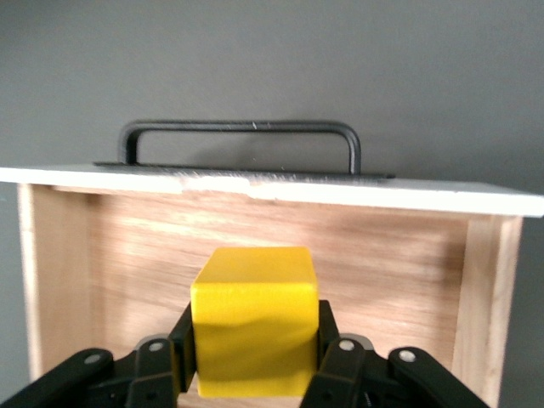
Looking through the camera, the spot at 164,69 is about 33 cm away.
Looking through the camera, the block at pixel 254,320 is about 13 cm away.
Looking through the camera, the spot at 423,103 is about 29 cm away.
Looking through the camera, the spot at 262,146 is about 33 cm away.
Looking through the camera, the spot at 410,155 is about 30 cm away.
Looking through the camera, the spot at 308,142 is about 32 cm away.
